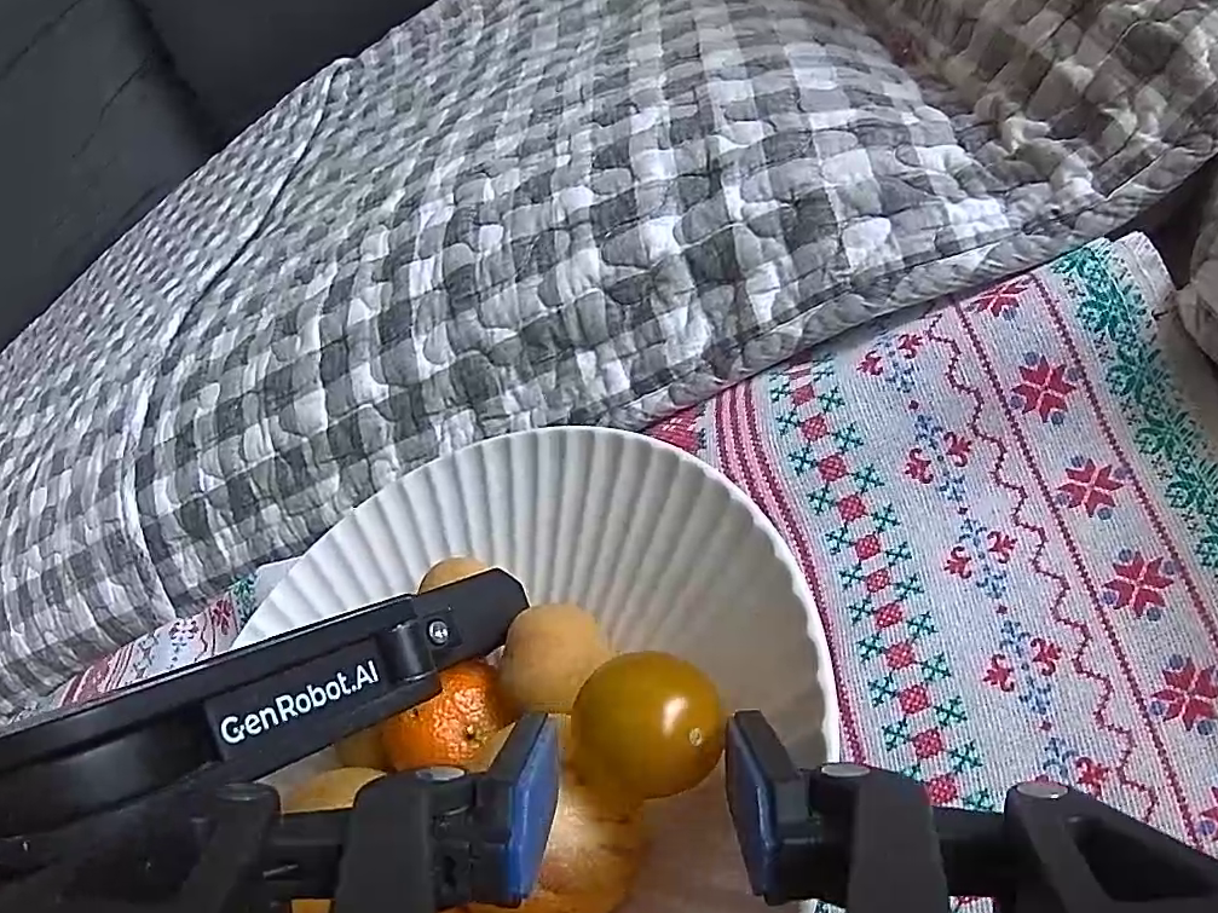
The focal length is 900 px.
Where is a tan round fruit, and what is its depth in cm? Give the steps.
Location: (553, 649)
Opposite edges: (513, 702), (583, 609)
Size in the image = √((583 − 513)² + (702 − 609)²) = 116 px
Actual size ≈ 2.7 cm
Distance = focal length × actual size / size in the image = 900 × 2.7 / 116 = 20.9 cm
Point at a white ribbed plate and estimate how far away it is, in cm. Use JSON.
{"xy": [613, 524], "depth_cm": 22.3}
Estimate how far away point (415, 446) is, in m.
0.303
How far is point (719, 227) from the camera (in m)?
0.257
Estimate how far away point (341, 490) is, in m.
0.319
